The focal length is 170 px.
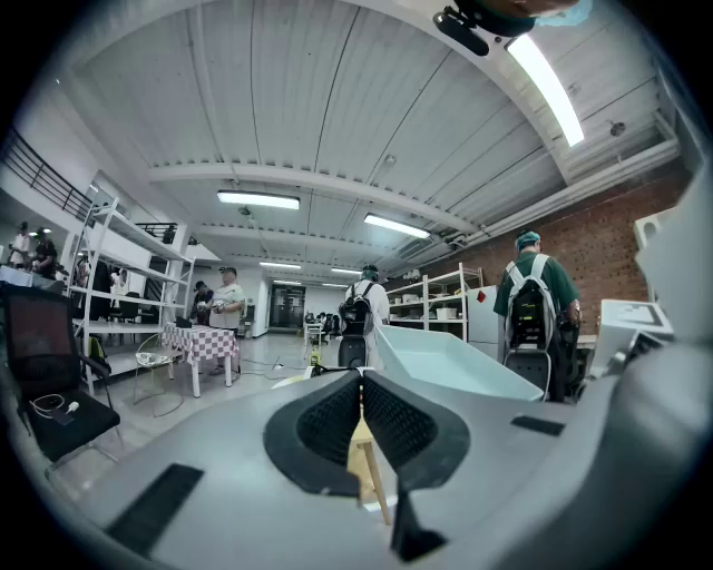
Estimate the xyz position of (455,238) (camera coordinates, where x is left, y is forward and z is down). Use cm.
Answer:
(-193.6, 305.0, -95.3)

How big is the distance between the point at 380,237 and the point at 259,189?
272.3 cm

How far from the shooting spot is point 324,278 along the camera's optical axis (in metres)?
5.612

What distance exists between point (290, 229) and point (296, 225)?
0.951 ft

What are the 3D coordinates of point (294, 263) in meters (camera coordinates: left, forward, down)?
(2.064, 5.208, -0.737)

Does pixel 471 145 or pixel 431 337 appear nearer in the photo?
pixel 431 337

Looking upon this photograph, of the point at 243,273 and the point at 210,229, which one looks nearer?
the point at 210,229

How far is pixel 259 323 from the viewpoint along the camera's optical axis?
531.7 cm

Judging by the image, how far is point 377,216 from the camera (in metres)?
2.450

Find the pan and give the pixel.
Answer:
[446, 362]

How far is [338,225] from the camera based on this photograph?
3.421m

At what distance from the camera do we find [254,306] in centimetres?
521.1

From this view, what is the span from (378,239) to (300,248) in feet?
7.179

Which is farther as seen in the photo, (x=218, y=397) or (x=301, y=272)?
(x=301, y=272)

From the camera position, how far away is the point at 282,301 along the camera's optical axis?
18.331 feet

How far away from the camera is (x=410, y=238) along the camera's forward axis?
3.855 metres

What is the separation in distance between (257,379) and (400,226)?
3326 millimetres

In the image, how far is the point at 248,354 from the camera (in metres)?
3.360
